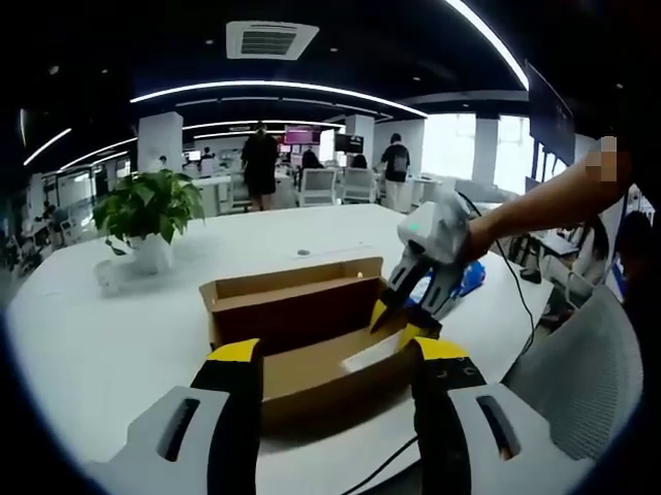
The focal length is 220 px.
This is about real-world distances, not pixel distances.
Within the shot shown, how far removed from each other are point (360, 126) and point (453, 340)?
6.73 m

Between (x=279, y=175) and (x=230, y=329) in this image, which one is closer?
(x=230, y=329)

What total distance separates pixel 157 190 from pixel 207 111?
20.734 feet

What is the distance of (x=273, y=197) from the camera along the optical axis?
9.942 ft

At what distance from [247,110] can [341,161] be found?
3539 millimetres

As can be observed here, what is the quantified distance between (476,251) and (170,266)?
0.74 metres

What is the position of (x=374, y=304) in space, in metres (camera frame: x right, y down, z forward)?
(0.066, 0.109, 0.391)

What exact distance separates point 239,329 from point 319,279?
9.49 inches

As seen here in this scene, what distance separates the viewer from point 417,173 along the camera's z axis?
562.3 cm

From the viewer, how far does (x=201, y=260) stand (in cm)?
57.8

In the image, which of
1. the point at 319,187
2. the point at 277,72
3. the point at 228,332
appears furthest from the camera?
the point at 277,72

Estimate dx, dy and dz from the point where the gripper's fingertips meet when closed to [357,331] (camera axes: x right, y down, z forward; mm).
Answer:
(37, 102, 244)

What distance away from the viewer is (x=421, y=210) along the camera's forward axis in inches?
8.87

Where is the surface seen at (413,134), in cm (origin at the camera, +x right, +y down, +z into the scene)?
(217.7, -322.6, 548.6)

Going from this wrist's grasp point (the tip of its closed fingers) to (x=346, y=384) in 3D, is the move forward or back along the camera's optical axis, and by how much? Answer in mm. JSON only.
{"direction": "forward", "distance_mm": 75}

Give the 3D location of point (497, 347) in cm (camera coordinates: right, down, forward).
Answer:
(30.7, 19.6, 30.6)

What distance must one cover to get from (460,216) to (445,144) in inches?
230.26

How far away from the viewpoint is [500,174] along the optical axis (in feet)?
11.96

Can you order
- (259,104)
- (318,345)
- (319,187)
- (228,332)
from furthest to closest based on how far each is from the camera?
(259,104) → (319,187) → (318,345) → (228,332)

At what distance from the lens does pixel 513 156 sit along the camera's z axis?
3250 mm

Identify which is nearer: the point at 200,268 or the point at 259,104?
the point at 200,268

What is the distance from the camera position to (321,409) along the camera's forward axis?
0.20 metres

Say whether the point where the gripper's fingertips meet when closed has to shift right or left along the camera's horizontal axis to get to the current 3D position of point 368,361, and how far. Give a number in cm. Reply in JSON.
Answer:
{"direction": "right", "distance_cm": 3.9}

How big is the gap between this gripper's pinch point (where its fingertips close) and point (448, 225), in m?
0.16

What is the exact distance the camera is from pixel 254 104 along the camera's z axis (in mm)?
4717

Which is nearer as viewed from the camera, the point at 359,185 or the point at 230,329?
the point at 230,329

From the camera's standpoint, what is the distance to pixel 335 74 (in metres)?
3.41
